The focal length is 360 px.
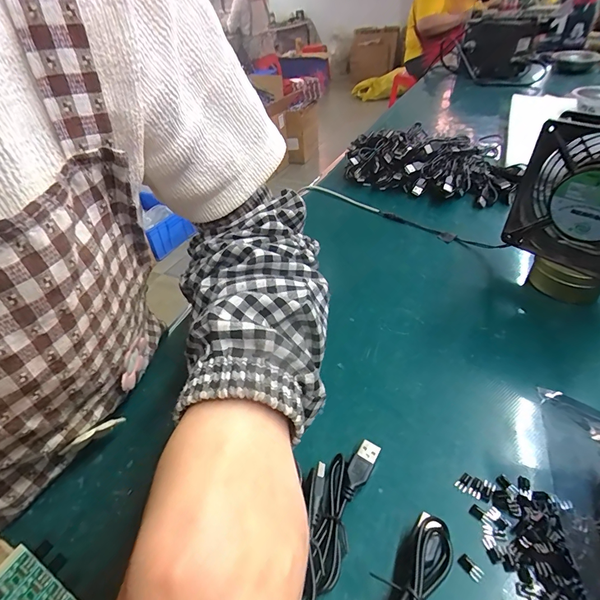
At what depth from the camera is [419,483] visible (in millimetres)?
227

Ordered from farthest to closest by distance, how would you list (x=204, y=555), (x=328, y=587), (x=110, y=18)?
(x=328, y=587) → (x=110, y=18) → (x=204, y=555)

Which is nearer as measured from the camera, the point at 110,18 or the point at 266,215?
the point at 110,18

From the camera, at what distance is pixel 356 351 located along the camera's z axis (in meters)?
0.32

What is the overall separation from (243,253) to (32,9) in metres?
0.16

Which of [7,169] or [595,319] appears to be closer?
[7,169]

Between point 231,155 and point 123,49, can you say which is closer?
point 123,49

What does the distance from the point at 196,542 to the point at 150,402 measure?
0.19 m

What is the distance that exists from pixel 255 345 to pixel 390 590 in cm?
14.7

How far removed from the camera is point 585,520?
20.1 cm

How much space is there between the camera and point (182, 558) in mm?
114

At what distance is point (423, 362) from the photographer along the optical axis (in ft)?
0.99

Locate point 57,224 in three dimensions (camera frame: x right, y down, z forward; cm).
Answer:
(-10.3, -3.2, 15.2)

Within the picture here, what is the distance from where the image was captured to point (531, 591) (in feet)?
0.60

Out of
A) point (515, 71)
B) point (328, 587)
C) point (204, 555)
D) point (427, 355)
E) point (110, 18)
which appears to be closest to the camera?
point (204, 555)

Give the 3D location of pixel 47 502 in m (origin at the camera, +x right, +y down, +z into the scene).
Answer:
(-0.160, 0.128, 0.226)

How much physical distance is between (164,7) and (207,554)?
0.25 meters

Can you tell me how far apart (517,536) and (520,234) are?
26.4 centimetres

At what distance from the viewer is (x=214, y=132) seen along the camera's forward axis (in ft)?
0.79

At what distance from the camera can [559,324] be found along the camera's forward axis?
0.33 meters

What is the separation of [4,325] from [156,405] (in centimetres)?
15.8

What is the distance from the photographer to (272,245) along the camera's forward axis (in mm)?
274

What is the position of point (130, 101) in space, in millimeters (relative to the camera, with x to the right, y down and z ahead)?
(-85, -100, 180)
